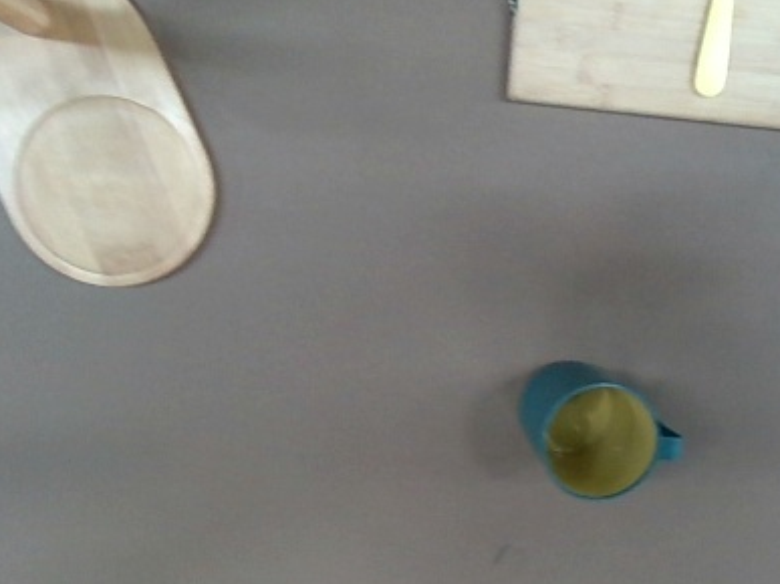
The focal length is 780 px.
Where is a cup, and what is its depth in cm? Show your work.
Pixel: (597, 435)
Opposite edges: (536, 371), (640, 482)
Size in pixels = sqrt((640 - 536)^2 + (482 - 371)^2) = 152 px
Physical size ≈ 11.5 cm
Depth = focal length * physical size / size in pixels = 780 * 11.5 / 152 = 59.0 cm
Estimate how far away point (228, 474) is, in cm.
59.2
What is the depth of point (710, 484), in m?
0.647
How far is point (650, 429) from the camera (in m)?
0.547
